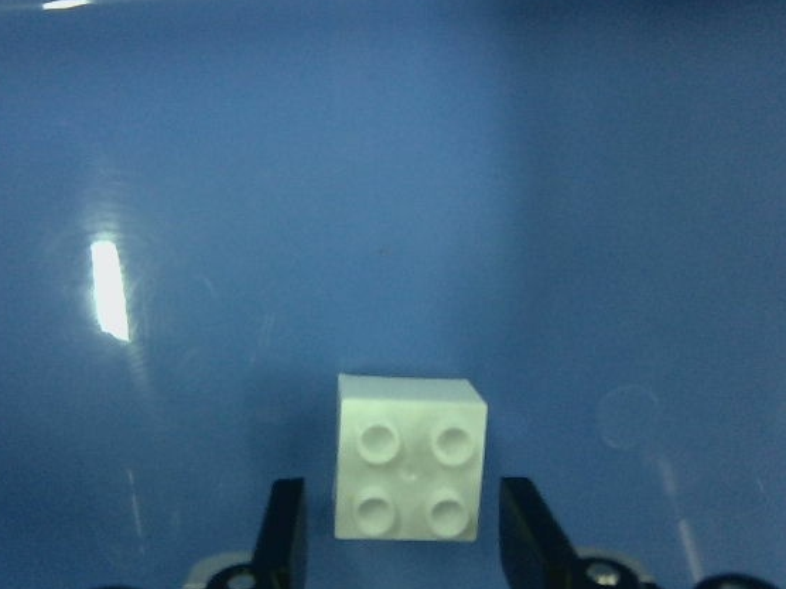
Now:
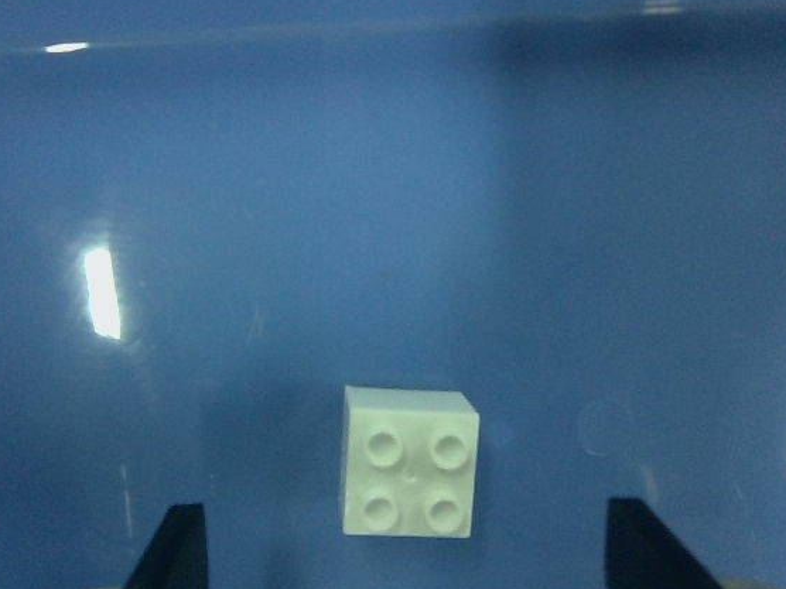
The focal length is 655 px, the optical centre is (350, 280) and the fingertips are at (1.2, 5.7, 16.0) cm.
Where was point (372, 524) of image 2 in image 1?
[366, 527]
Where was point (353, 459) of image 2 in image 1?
[344, 455]
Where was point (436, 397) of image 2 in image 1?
[438, 385]
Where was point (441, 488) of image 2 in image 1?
[444, 486]
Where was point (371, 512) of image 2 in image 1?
[364, 513]
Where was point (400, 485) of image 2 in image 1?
[398, 483]
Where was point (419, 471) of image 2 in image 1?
[419, 467]
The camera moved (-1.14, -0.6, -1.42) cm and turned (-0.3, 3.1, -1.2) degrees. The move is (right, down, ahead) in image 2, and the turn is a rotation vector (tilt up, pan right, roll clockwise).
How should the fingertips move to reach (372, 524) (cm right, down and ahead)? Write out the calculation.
Same point in image 1: (366, 527)
Lens distortion: small
With the camera's turn undone = (366, 527) rotated by (0.3, -3.1, 1.2) degrees = (325, 523)
Disparity in x = 325 - 372 = -47 px
Pixels from centre = 325 - 350 = -25 px
Depth = (focal length × move right - pixels from centre × move ahead) / disparity = (655 × (-1.14) - (-25) × (-1.42)) / (-47) = (-746.7 - 35.5) / (-47) = -782.2 / (-47) = 16.6 cm
Right of the camera = (x - centre x) × depth / focal length = (372 - 350) × 16.6 / 655 = 0.6 cm
Down from the camera = (y - centre y) × depth / focal length = (524 - 280) × 16.6 / 655 = 6.2 cm
Offset = (right, down, depth) - fingertips = (0.6, 6.2, 16.6) - (1.2, 5.7, 16.0) = (-0.6, 0.5, 0.6) cm
Between the fingers? maybe
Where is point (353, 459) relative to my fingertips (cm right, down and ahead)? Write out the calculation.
Same point in image 1: (344, 455)
Lens distortion: small
With the camera's turn undone = (344, 455) rotated by (0.3, -3.1, 1.2) degrees = (305, 451)
Disparity in x = 305 - 353 = -48 px
Pixels from centre = 305 - 350 = -45 px
Depth = (focal length × move right - pixels from centre × move ahead) / disparity = (655 × (-1.14) - (-45) × (-1.42)) / (-48) = (-746.7 - 63.9) / (-48) = -810.6 / (-48) = 16.9 cm
Right of the camera = (x - centre x) × depth / focal length = (353 - 350) × 16.9 / 655 = 0.1 cm
Down from the camera = (y - centre y) × depth / focal length = (459 - 280) × 16.9 / 655 = 4.6 cm
Offset = (right, down, depth) - fingertips = (0.1, 4.6, 16.9) - (1.2, 5.7, 16.0) = (-1.1, -1.1, 0.9) cm
Between the fingers? maybe
